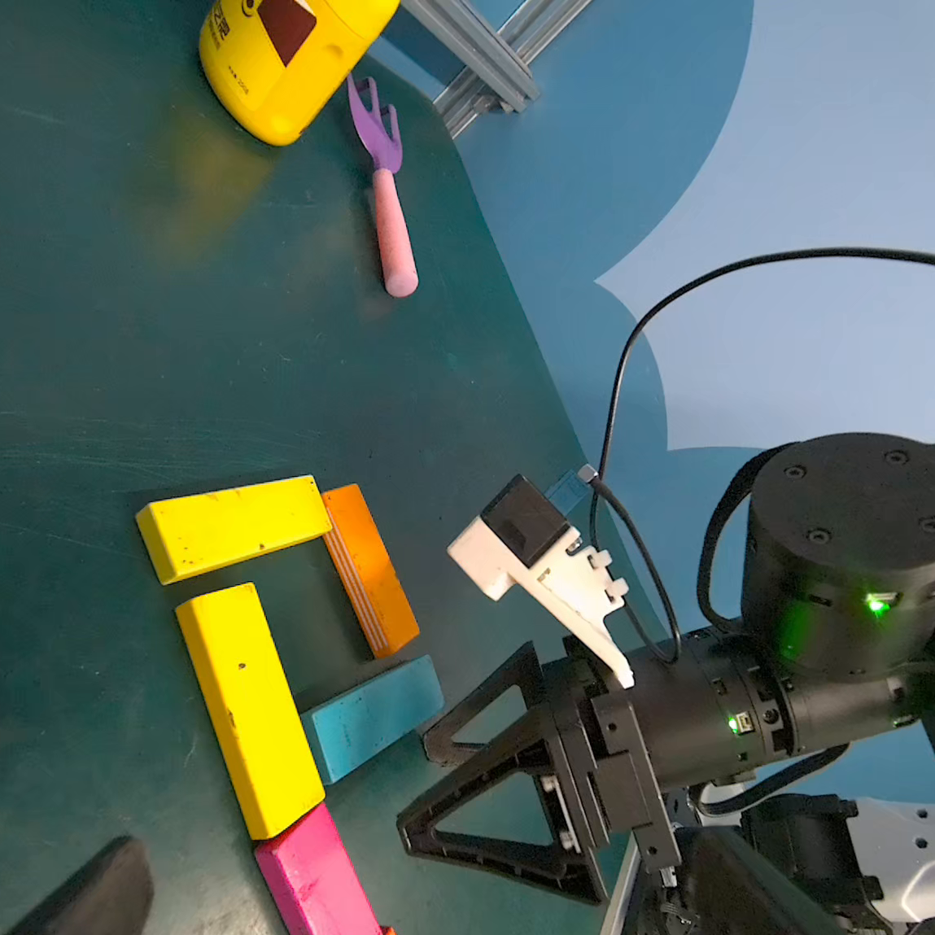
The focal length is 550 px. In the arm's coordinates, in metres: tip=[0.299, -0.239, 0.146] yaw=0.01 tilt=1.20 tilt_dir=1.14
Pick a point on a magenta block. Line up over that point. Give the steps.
Magenta block: pixel (308, 869)
Spot straight below the gripper: (110, 848)
Error right in the picture ≈ 0.068 m
Error up in the picture ≈ -0.006 m
Picture right, in the arm's axes = (cos(yaw), sin(yaw)) = (cos(0.01), sin(0.01)) = (1.000, 0.010)
Picture up, in the arm's axes = (-sin(yaw), cos(yaw)) = (-0.010, 1.000)
Move = error right · picture right + error up · picture up = 0.068 · (1.000, 0.010) + (-0.006) · (-0.010, 1.000) = (0.068, -0.005) m
New position = tip + move = (0.299, -0.239) + (0.068, -0.005) = (0.367, -0.244) m
Length of the move = √(0.068² + (-0.005)²) = 0.068 m
Lined up to begin with (within 0.02 m)? 0.068 ≥ 0.02, so no
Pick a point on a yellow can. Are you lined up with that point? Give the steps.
Yellow can: pixel (281, 52)
Spot straight below the gripper: (110, 848)
Error right in the picture ≈ -0.033 m (as if seen from straight overhead; perspective puts the point's pixel right of the landing spot)
Error up in the picture ≈ 0.341 m
Picture right, in the arm's axes = (cos(yaw), sin(yaw)) = (cos(0.01), sin(0.01)) = (1.000, 0.010)
Picture up, in the arm's axes = (-sin(yaw), cos(yaw)) = (-0.010, 1.000)
Move = error right · picture right + error up · picture up = -0.033 · (1.000, 0.010) + 0.341 · (-0.010, 1.000) = (-0.036, 0.341) m
New position = tip + move = (0.299, -0.239) + (-0.036, 0.341) = (0.263, 0.102) m
Length of the move = √((-0.036)² + 0.341²) = 0.343 m
Lined up (within 0.02 m)? 0.343 ≥ 0.02, so no
